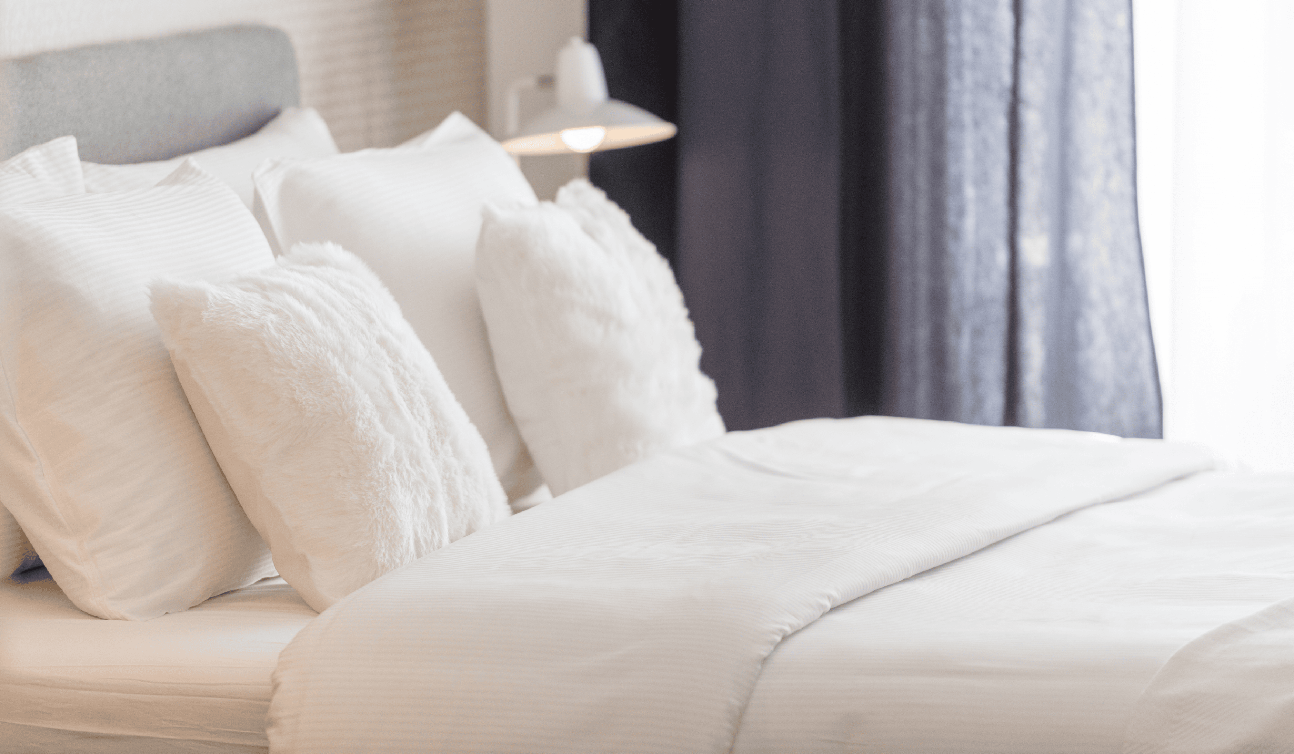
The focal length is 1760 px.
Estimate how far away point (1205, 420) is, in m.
3.345
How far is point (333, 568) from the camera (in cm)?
203.4
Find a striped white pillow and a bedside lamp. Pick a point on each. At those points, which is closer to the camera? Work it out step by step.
Striped white pillow: pixel (417, 250), depth ≈ 250.5 cm
Bedside lamp: pixel (578, 112), depth ≈ 326.6 cm
Depths: 250.5 < 326.6
Answer: striped white pillow
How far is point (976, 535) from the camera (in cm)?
207.8
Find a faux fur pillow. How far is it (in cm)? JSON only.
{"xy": [329, 417], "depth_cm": 203.4}
